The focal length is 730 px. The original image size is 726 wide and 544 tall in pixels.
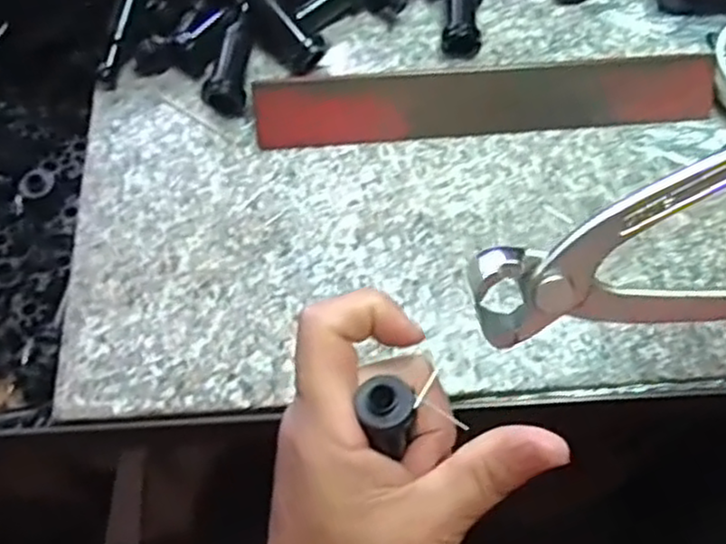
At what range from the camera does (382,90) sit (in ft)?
1.363

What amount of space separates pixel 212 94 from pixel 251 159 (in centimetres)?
4.1

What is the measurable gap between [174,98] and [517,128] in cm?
20.0

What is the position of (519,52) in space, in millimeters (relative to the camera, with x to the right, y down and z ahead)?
(97, -134, 452)

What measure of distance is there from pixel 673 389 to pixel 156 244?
10.80 inches

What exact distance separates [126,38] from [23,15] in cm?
6.9

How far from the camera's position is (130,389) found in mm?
354

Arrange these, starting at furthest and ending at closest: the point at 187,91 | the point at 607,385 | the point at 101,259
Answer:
the point at 187,91, the point at 101,259, the point at 607,385

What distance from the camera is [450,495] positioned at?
0.739ft

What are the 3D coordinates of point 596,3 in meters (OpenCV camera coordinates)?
(0.151, -0.172, 0.469)

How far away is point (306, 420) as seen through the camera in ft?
0.761

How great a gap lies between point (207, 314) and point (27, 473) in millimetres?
852

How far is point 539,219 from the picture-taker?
15.48 inches

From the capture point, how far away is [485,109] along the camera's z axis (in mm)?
417

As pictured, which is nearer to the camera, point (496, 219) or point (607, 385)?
point (607, 385)

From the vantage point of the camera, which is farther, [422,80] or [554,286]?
[422,80]

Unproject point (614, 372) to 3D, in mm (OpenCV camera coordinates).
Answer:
(125, 50, 349)

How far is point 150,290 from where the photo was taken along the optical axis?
37.9cm

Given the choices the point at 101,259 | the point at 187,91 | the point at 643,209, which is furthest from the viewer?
the point at 187,91

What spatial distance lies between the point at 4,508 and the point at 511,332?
103.2 cm

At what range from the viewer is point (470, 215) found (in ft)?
1.301

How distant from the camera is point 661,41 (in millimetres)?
457

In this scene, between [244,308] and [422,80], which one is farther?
[422,80]
